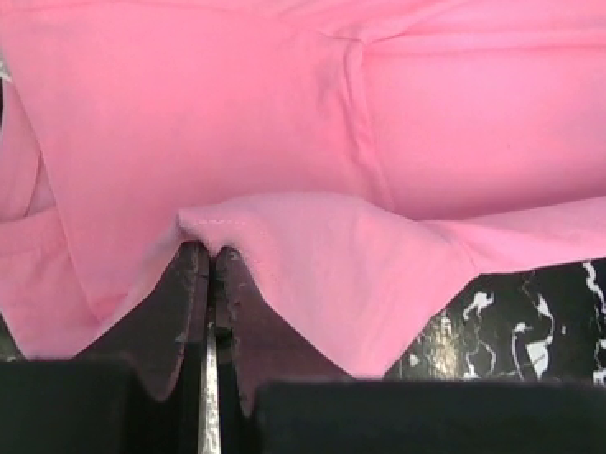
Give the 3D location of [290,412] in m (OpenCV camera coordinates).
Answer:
(-0.001, 0.010, 0.034)

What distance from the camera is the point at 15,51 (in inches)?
13.12

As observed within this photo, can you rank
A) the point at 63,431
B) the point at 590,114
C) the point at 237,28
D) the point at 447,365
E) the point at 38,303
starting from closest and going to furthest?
the point at 63,431 → the point at 38,303 → the point at 237,28 → the point at 447,365 → the point at 590,114

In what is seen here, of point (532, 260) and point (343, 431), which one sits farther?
point (532, 260)

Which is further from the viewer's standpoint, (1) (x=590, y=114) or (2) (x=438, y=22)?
(1) (x=590, y=114)

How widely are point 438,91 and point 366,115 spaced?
2.09 inches

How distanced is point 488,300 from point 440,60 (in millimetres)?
149

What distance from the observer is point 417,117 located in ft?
1.296

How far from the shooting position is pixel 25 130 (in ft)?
1.098

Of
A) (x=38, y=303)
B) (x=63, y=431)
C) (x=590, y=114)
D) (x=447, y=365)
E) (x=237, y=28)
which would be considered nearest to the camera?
(x=63, y=431)

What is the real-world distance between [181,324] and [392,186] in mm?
303

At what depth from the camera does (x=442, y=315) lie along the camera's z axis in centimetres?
39.4

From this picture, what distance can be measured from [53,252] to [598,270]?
33.0cm

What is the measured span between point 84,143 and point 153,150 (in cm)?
3.8

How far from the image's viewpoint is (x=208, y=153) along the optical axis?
0.354m

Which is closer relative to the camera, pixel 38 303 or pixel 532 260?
pixel 38 303

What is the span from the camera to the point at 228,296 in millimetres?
109

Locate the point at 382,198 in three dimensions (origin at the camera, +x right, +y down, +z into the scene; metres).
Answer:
(0.046, -0.017, 0.384)

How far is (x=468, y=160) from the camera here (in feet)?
1.327

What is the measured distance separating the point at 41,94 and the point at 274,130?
131 mm

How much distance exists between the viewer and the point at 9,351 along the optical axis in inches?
12.82

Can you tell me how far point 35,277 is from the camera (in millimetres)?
328

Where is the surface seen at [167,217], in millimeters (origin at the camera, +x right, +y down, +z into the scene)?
(-74, -5, 343)
